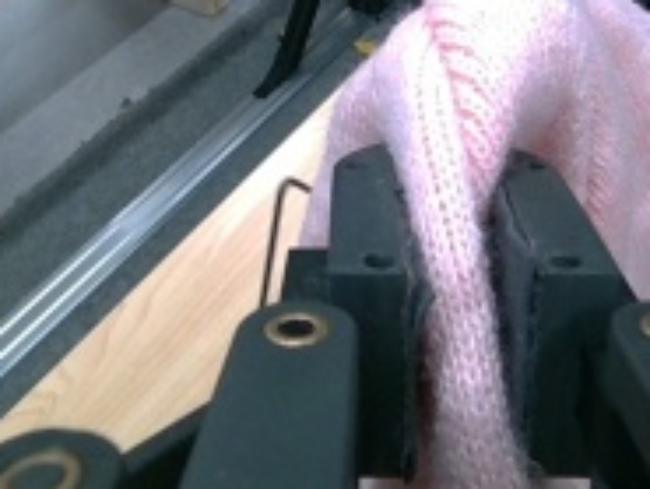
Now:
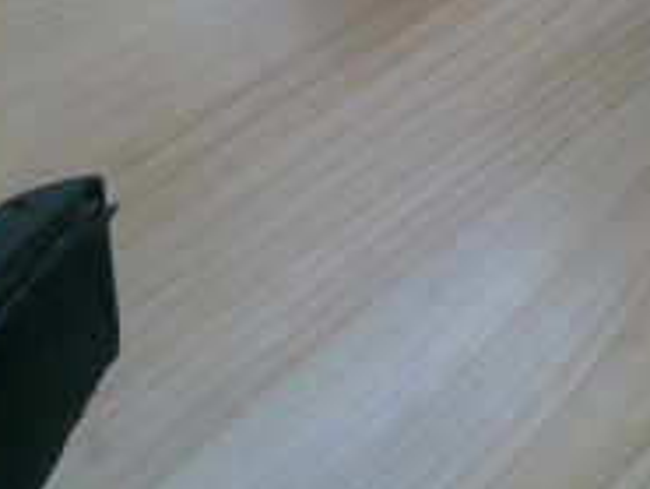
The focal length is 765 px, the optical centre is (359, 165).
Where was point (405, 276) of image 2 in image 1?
out of view
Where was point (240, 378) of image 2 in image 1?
out of view
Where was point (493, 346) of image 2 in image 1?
out of view
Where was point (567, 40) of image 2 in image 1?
out of view
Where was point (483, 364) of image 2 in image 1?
out of view
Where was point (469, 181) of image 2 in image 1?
out of view
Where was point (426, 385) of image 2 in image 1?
out of view
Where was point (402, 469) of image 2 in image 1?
out of view
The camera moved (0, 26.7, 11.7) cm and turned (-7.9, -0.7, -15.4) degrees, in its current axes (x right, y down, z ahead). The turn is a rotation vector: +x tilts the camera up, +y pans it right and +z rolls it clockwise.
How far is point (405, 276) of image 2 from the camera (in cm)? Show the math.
Same point in image 1: out of view, so can't triangulate
Depth by eye ≈ 19.4 cm
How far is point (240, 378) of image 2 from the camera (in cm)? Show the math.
Same point in image 1: out of view, so can't triangulate
Depth by eye ≈ 17.7 cm
